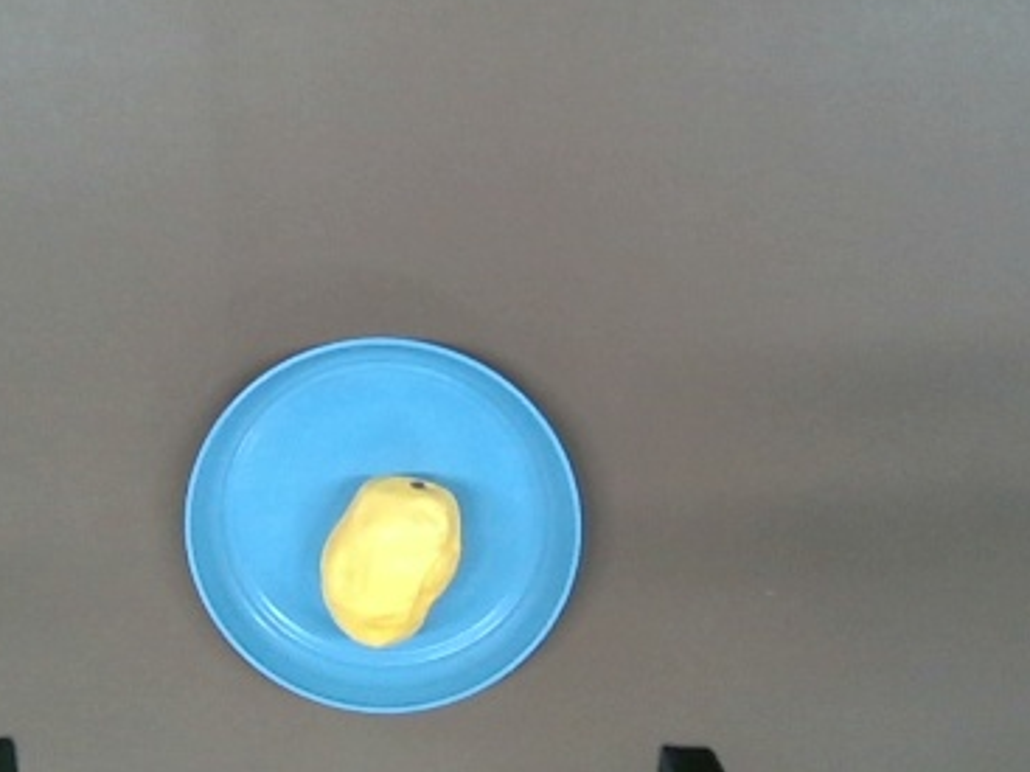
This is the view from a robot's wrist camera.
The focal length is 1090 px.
[request] Planning a pinch grasp: is the plate narrower than the 25 cm finger gap? Answer yes or no.
[reply] Yes
[request] What is the depth value of the plate (centimeters)? Just the number.
[reply] 54.7
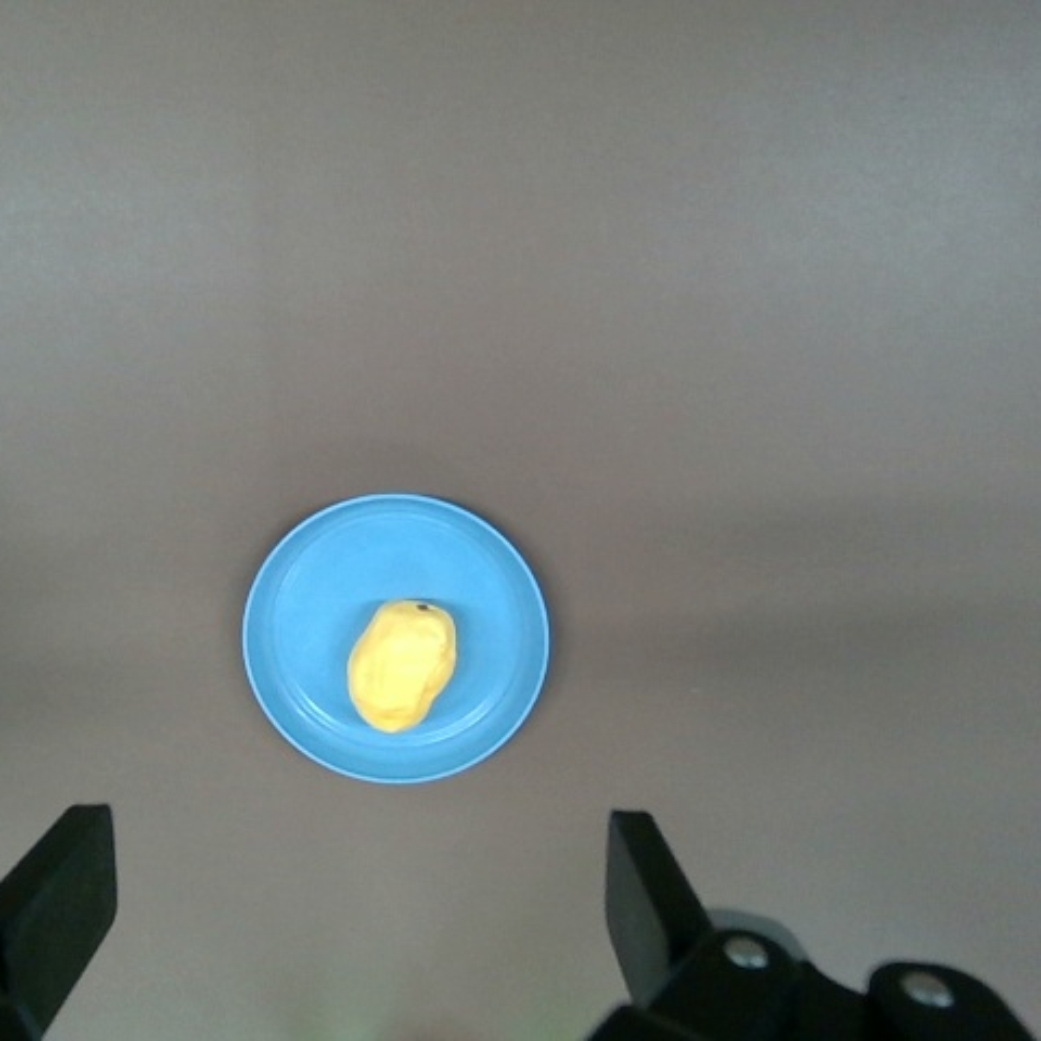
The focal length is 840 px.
[request] What is the depth value of the plate (centimeters)? Just the number.
[reply] 54.7
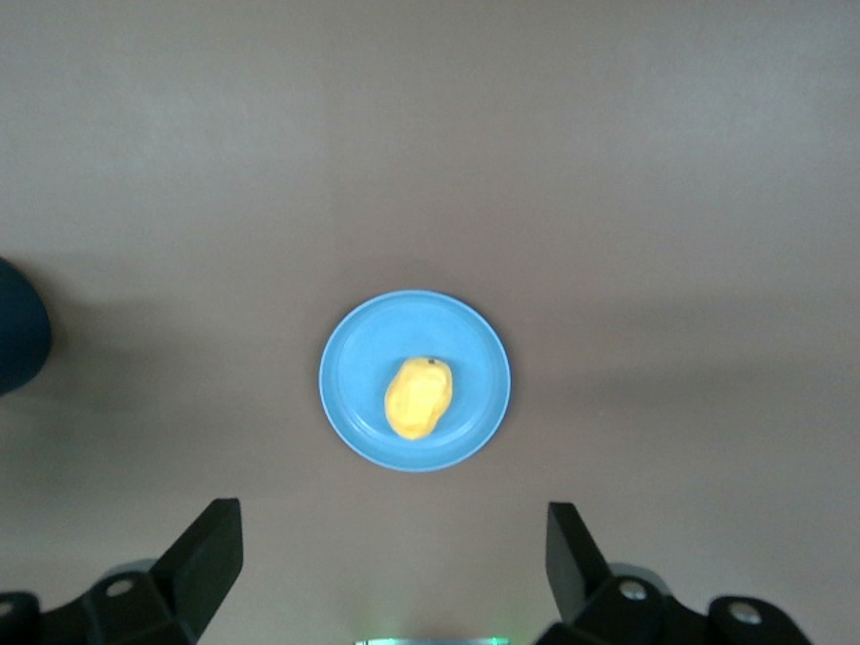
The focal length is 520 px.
[request] What is the depth value of the plate (centimeters)? Just the number.
[reply] 54.1
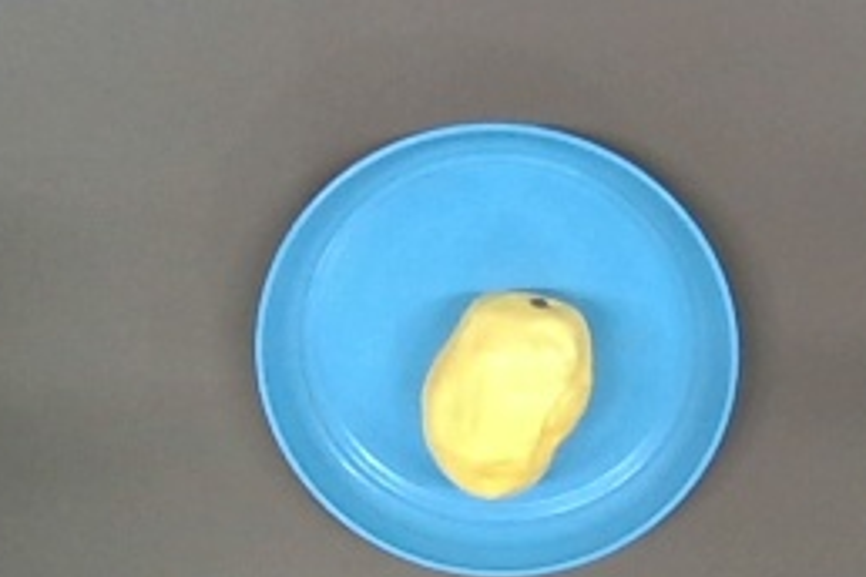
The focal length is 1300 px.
[request] What is the depth value of the plate at x=461, y=213 (centimeters)? Just the number.
[reply] 53.4
